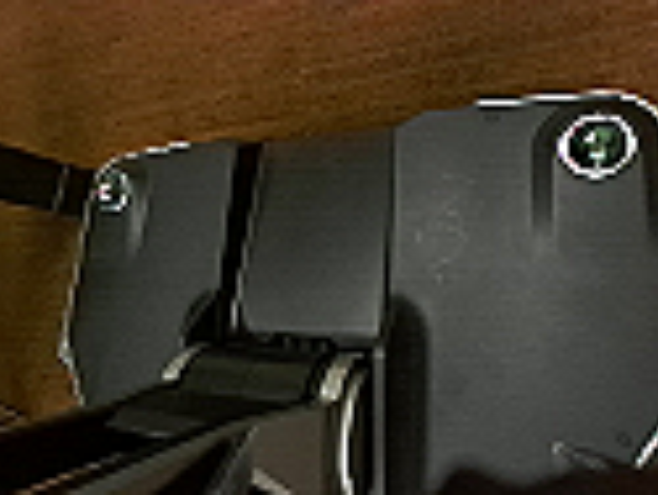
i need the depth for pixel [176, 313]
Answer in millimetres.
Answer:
532 mm.
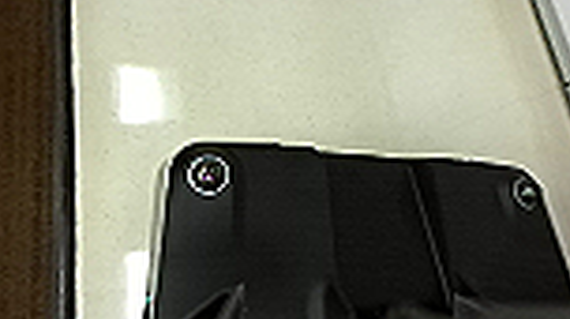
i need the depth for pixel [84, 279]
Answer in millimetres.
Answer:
632 mm.
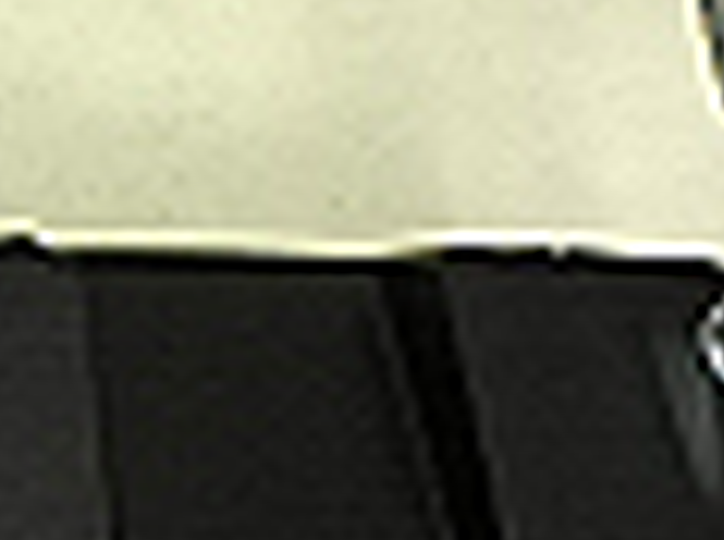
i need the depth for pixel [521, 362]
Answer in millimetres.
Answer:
583 mm.
